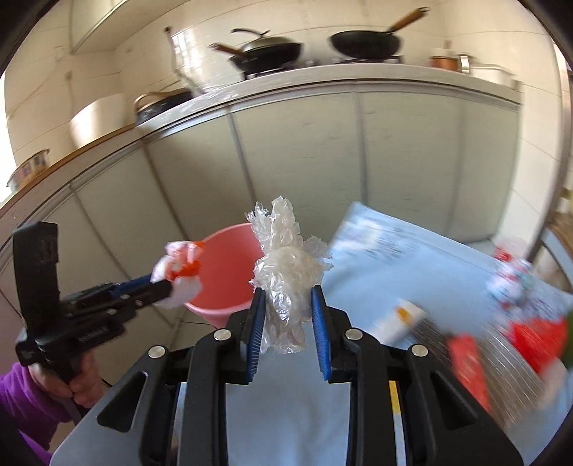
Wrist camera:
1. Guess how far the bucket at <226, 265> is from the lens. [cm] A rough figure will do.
47cm
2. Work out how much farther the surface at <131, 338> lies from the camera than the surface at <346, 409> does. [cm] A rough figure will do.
38cm
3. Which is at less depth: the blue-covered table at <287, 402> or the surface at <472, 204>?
the blue-covered table at <287, 402>
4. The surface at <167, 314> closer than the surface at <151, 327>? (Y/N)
N
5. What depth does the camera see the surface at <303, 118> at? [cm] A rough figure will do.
59cm
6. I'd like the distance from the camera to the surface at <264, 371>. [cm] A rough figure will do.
21cm
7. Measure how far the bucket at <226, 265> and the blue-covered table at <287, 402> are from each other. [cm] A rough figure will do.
33cm
